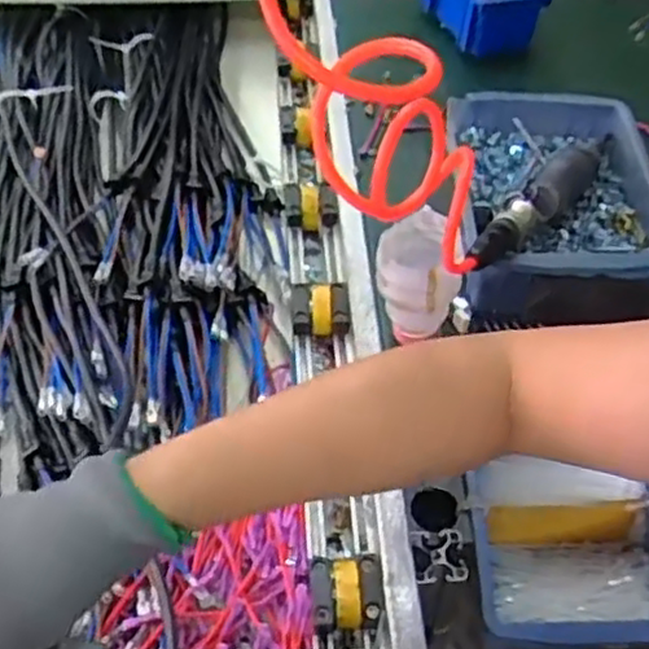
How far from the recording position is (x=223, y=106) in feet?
3.467

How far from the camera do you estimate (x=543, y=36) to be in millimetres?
1024

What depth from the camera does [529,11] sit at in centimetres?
98.8

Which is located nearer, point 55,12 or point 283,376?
point 283,376

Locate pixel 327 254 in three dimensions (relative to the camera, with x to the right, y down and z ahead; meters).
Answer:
(0.004, -0.074, 0.869)

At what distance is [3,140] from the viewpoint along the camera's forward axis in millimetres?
957

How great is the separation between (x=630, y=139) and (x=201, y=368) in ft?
1.568

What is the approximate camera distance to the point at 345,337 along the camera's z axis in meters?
0.765

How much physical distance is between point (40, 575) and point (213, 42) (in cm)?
92.0

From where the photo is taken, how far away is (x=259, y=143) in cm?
98.5

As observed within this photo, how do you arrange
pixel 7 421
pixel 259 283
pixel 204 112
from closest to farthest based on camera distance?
pixel 7 421
pixel 259 283
pixel 204 112

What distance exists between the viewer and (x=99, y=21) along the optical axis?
45.44 inches

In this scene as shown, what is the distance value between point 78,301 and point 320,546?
33.0 centimetres

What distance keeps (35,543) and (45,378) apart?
440 millimetres

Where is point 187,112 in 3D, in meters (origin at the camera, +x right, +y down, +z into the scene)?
(-0.168, -0.261, 1.037)

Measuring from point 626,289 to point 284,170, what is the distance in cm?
44.0

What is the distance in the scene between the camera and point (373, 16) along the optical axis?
1025 millimetres

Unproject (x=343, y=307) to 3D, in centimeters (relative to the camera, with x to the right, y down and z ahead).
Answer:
(1.9, -1.5, 76.9)

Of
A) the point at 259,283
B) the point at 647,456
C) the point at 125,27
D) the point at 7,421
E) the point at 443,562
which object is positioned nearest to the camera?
the point at 647,456

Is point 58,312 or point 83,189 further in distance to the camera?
point 83,189

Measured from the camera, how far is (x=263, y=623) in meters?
0.595

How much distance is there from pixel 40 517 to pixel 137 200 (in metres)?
0.643

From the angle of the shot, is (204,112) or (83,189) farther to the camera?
(204,112)
